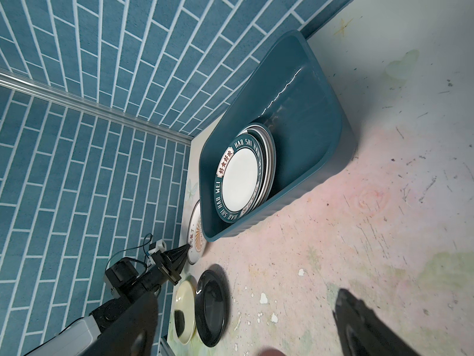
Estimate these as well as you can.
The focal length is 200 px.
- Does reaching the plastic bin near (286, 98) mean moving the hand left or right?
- Right for the plastic bin near (286, 98).
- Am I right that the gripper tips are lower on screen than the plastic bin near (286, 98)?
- Yes.
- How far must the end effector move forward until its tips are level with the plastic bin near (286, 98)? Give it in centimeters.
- Still 37.4 cm.
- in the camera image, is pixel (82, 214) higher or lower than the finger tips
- In the camera image, pixel (82, 214) appears higher than the finger tips.
